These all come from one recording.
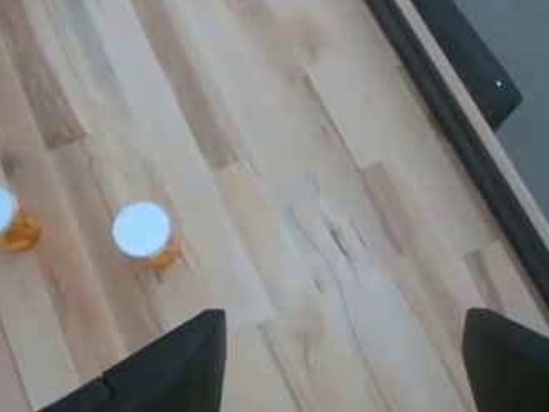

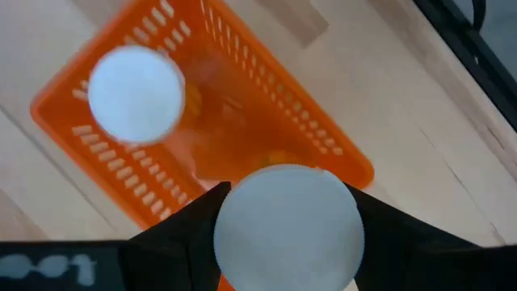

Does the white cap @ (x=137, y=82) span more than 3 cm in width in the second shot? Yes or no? Yes
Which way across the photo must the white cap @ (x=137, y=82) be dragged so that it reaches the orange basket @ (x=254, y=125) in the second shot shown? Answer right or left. Right
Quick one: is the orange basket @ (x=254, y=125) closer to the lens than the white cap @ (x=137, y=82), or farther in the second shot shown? Farther
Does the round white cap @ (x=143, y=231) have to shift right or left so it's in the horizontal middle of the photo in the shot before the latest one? Right
